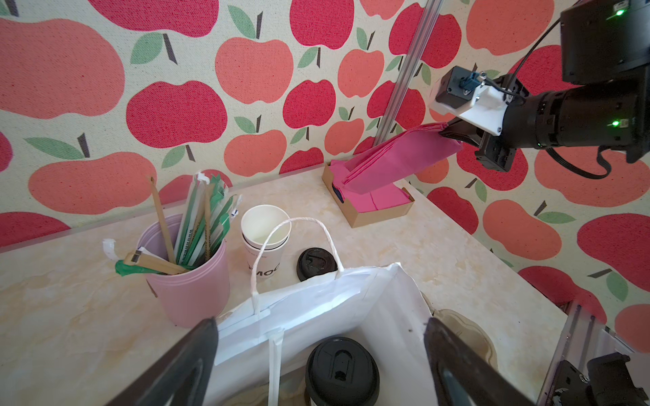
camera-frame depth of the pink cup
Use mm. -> ~323 millimetres
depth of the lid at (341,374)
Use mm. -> ~266 millimetres
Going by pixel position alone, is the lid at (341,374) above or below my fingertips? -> below
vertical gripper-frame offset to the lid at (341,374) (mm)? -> down by 204 millimetres
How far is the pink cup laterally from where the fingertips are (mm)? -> left by 177 millimetres
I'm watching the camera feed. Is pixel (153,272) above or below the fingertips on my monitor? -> above
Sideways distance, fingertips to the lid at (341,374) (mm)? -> right by 28 millimetres
